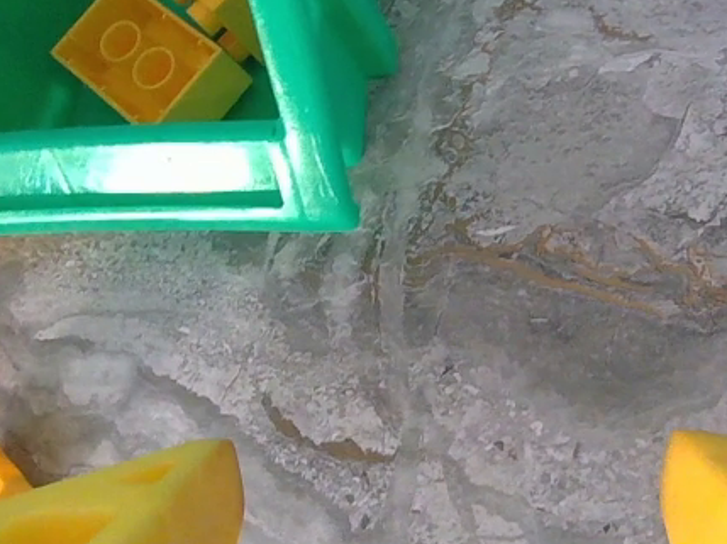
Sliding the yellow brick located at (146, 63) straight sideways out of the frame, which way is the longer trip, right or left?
right
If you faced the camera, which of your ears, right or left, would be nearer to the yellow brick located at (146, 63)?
right
